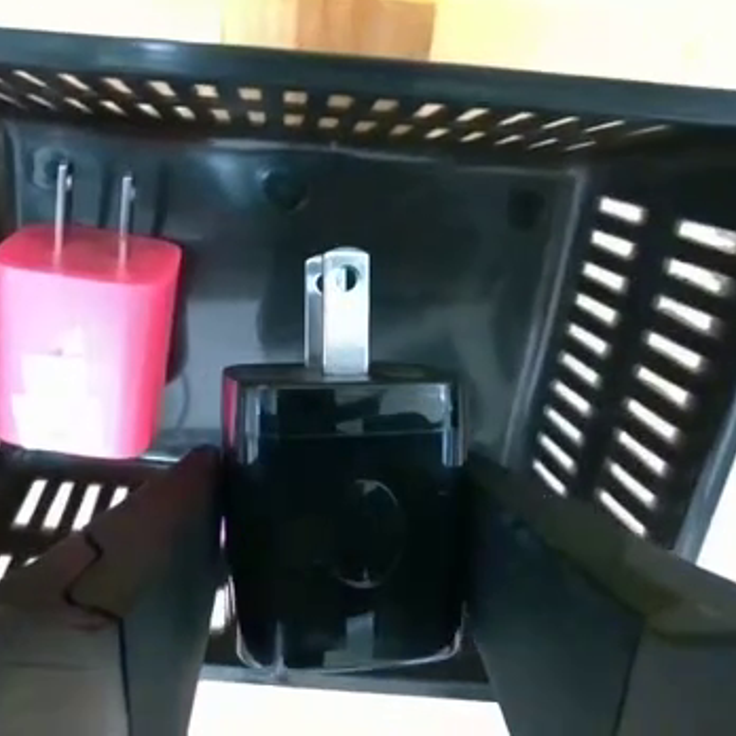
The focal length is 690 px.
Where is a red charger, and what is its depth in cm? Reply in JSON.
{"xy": [81, 339], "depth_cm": 12.9}
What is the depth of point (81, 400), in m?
0.133
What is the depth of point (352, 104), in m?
0.102
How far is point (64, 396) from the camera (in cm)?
13.3
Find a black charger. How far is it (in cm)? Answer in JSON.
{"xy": [339, 512], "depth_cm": 8.8}
